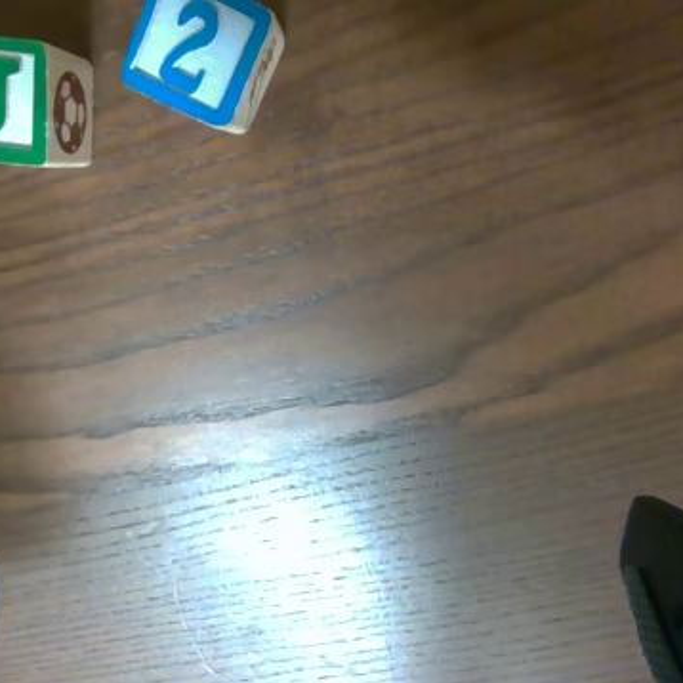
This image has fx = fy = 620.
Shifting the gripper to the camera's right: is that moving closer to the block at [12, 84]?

No.

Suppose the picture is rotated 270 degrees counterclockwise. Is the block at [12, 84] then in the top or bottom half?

Top.

